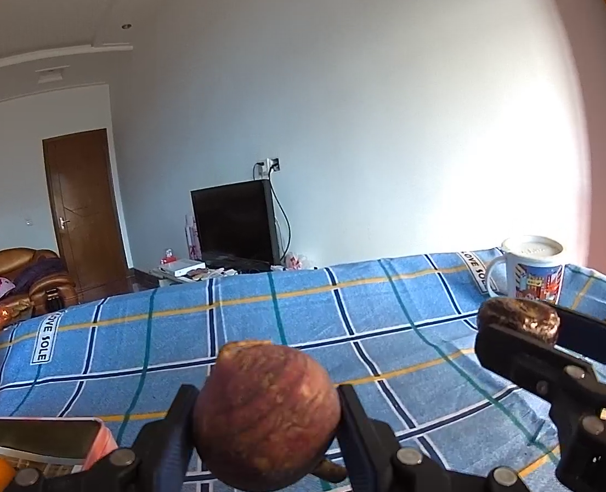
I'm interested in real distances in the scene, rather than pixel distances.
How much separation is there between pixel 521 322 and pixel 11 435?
35.1 cm

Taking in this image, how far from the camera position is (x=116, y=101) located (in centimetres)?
342.7

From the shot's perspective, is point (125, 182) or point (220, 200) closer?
point (220, 200)

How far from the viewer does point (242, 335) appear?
35.7cm

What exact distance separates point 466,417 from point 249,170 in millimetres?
1882

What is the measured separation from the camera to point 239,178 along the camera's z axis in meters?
2.03

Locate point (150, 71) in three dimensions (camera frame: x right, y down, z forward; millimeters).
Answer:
(-1353, -1732, 2644)

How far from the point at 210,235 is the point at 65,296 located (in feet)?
5.80

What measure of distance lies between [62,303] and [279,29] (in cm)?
283.7

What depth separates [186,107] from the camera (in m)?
2.31

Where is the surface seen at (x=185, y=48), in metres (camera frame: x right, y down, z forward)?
(-0.831, -1.578, 2.163)

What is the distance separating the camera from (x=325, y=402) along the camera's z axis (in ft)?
0.29

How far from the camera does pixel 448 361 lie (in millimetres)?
296

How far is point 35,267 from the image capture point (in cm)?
263.8

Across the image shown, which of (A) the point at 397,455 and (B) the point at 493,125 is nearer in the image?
(A) the point at 397,455

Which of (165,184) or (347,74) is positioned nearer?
(347,74)

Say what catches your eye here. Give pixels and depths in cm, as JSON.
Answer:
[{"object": "round reddish-brown fruit", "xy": [267, 415], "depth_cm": 7.8}]

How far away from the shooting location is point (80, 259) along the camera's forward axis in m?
3.55
